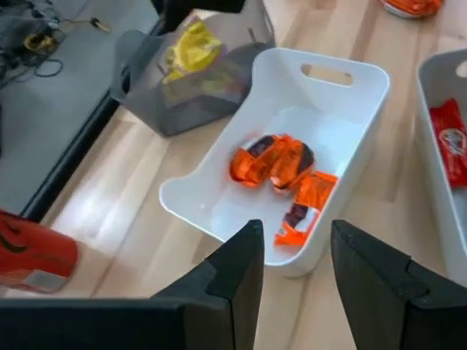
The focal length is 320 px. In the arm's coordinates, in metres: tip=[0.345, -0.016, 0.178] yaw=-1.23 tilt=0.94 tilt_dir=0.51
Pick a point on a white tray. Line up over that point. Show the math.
White tray: pixel (349, 101)
Going straight down, the gripper lands at: (331, 317)
Offset right in the picture ≈ 0.040 m
Offset up in the picture ≈ 0.197 m
Picture right, in the arm's axes = (cos(yaw), sin(yaw)) = (cos(-1.23), sin(-1.23)) = (0.334, -0.942)
Picture up, in the arm's axes = (-sin(yaw), cos(yaw)) = (0.942, 0.334)
Move = offset right · picture right + offset up · picture up = 0.040 · (0.334, -0.942) + 0.197 · (0.942, 0.334) = (0.199, 0.028) m
Target = tip + move = (0.345, -0.016) + (0.199, 0.028) = (0.544, 0.012) m
Length of the move = √(0.199² + 0.028²) = 0.201 m
Lined up to begin with (within 0.02 m)? 0.201 ≥ 0.02, so no
